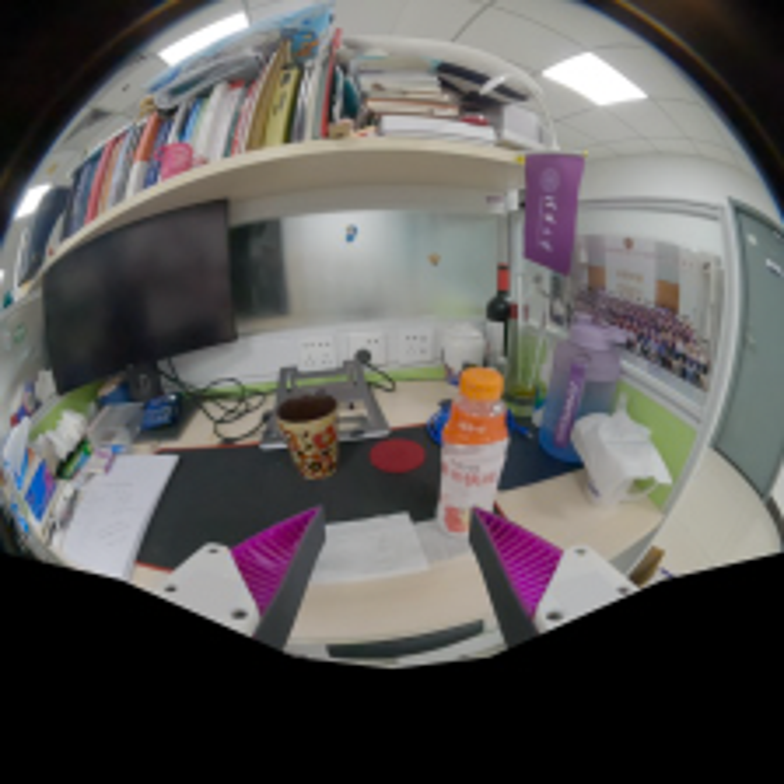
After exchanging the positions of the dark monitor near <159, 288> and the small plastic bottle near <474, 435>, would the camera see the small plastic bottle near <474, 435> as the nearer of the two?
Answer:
no
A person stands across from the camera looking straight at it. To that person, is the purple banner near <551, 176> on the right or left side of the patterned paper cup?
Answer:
left
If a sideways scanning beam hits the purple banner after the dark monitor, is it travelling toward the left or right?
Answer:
right
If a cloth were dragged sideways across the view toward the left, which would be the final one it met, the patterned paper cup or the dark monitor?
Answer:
the dark monitor
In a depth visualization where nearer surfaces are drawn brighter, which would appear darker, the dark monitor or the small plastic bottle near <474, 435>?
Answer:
the dark monitor
